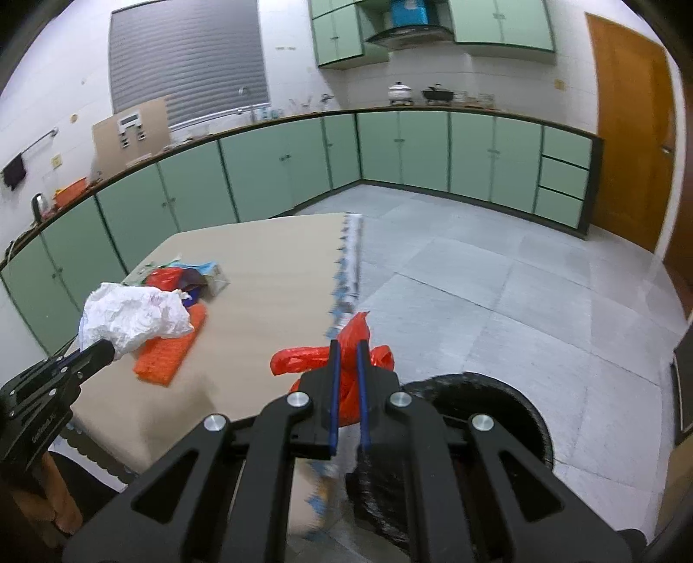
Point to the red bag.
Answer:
(347, 364)

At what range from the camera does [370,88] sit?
2.364 meters

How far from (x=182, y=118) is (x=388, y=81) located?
6.726 ft

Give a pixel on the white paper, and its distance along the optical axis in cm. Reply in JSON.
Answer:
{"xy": [129, 315], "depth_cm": 15.1}

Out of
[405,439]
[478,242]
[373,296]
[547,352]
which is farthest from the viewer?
[478,242]

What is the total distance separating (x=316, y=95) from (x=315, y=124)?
2.652ft

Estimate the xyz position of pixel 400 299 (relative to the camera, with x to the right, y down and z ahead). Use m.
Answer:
(0.215, 0.067, 1.103)

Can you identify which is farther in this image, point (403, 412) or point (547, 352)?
point (547, 352)

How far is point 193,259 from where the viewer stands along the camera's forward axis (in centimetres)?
50.1

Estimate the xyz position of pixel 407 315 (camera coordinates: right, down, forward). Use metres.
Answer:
(0.227, 0.126, 1.025)

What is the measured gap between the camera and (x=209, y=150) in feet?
4.520

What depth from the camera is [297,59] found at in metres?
1.955

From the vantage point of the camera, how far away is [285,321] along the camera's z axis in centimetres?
32.0

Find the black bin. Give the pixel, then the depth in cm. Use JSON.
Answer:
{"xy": [497, 389], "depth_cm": 40.8}

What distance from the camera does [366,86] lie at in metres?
2.385

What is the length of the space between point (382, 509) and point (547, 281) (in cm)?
129.0

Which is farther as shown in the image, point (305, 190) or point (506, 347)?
point (305, 190)

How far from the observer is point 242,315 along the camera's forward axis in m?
0.339

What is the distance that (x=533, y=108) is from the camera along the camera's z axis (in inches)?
57.63

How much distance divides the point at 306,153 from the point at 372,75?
1407mm
